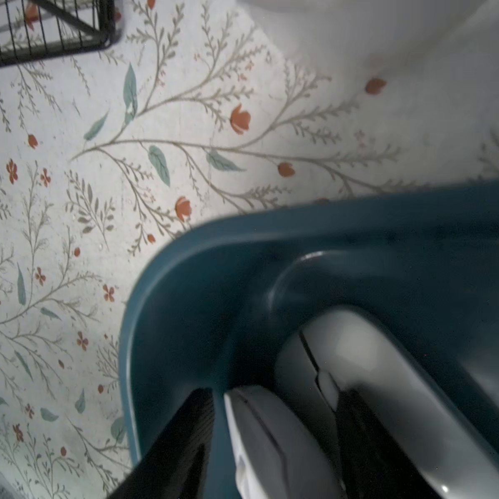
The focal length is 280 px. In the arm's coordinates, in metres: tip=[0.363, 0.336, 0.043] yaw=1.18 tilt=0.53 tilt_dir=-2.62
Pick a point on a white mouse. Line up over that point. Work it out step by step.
White mouse: pixel (374, 362)
Spot straight below the gripper: (314, 352)
Offset right in the image ≈ 0.028 m
Offset up in the image ≈ 0.015 m, ignoring height (the point only appears below the landing spot because of the viewpoint)
Image right, in the arm's axes = (cos(yaw), sin(yaw)) = (cos(1.18), sin(1.18)) = (0.381, 0.925)
Image up, in the arm's axes = (-sin(yaw), cos(yaw)) = (-0.925, 0.381)
Move = offset right × image right + offset up × image up = 0.028 × (0.381, 0.925) + 0.015 × (-0.925, 0.381) = (-0.003, 0.032) m
New position = tip + move = (0.363, 0.336) + (-0.003, 0.032) = (0.360, 0.368) m
Distance to move = √((-0.003)² + 0.032²) = 0.032 m
Lined up before moving (within 0.02 m)? 0.032 ≥ 0.02, so no
